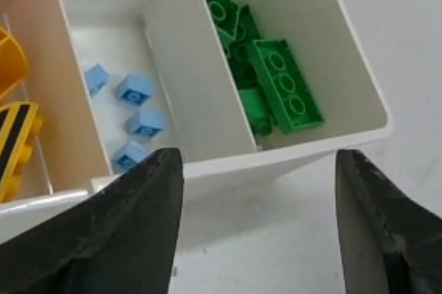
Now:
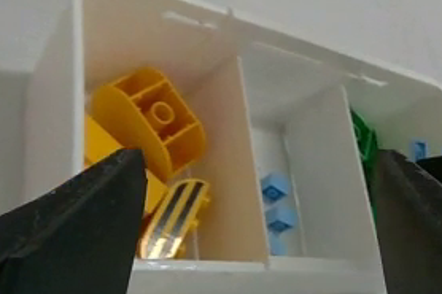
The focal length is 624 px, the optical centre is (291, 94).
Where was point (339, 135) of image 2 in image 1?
[196, 19]
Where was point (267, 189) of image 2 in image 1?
[127, 94]
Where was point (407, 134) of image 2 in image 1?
[283, 3]
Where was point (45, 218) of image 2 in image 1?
on the gripper
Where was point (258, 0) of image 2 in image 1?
out of view
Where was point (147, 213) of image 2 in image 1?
out of view
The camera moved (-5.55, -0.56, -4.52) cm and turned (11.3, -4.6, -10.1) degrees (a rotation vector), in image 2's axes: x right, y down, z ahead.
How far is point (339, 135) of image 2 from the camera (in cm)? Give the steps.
Match in image 1: (196, 19)
Lens distortion: small
With the camera's turn undone = (196, 19) rotated by (-11.3, 4.6, 10.1) degrees = (251, 131)
Shift in x = 251 - 339 = -88 px
Pixels from centre = 251 - 291 = -40 px
Depth = (focal length · move right - pixels from centre · move ahead) / shift = (624 · (-5.55) - (-40) · (-4.52)) / (-88) = (-3463.2 - 180.8) / (-88) = -3644 / (-88) = 41.4 cm
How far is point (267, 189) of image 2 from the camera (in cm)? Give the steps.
Match in image 1: (127, 94)
Lens distortion: small
With the camera's turn undone = (127, 94) rotated by (-11.3, 4.6, 10.1) degrees = (169, 192)
Shift in x = 169 - 267 = -98 px
Pixels from centre = 169 - 291 = -122 px
Depth = (focal length · move right - pixels from centre · move ahead) / shift = (624 · (-5.55) - (-122) · (-4.52)) / (-98) = (-3463.2 - 551.44) / (-98) = -4014.64 / (-98) = 41.0 cm
